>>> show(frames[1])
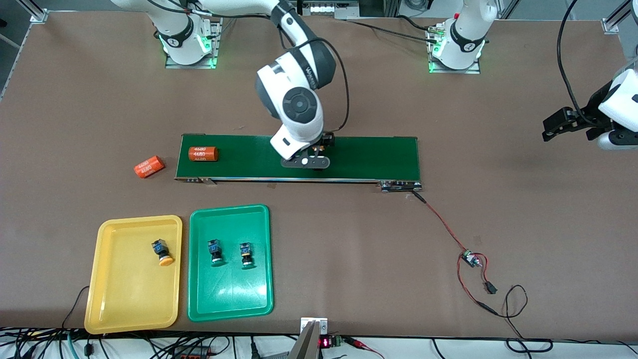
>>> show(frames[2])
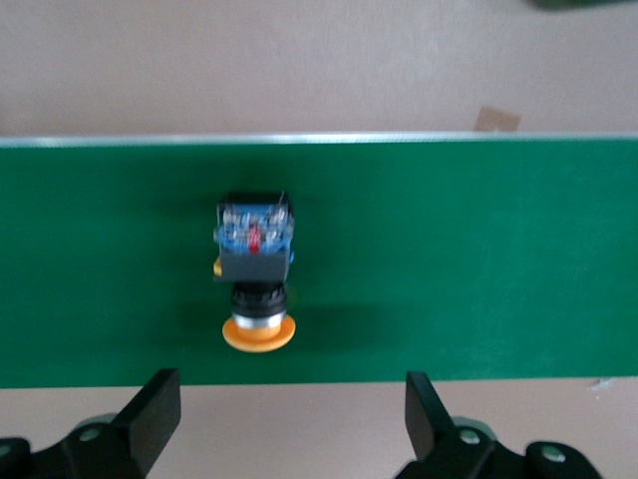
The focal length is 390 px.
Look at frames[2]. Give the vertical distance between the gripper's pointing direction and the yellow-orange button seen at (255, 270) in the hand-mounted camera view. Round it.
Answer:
up 4 cm
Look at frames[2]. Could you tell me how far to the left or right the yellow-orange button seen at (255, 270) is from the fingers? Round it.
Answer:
left 2 cm
